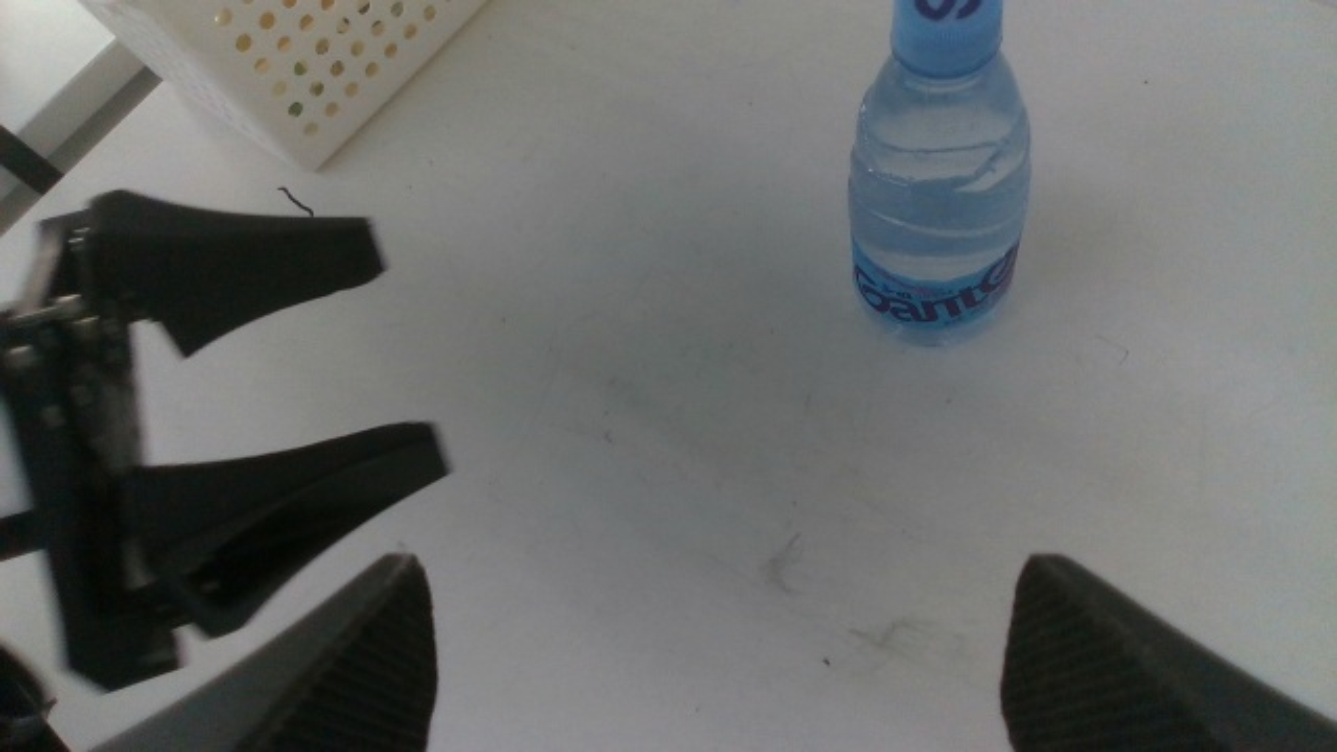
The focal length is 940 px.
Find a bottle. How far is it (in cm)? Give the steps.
Pixel: (941, 157)
Endpoints: (851, 172), (1028, 172)
Apparent span = 1028 − 851 = 177 px
Real span ≈ 5.8 cm
Depth = focal length × real span / apparent span = 940 × 5.8 / 177 = 30.8 cm
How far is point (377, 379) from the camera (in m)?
0.452
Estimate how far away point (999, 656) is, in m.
0.346
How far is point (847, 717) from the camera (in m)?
0.348
